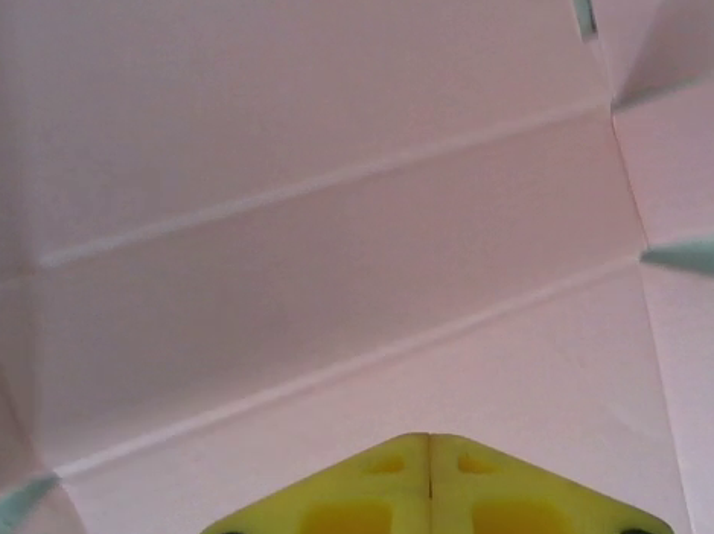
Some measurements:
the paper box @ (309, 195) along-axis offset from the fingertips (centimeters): 6
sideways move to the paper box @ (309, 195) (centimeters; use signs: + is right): -3
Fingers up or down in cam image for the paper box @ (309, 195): up
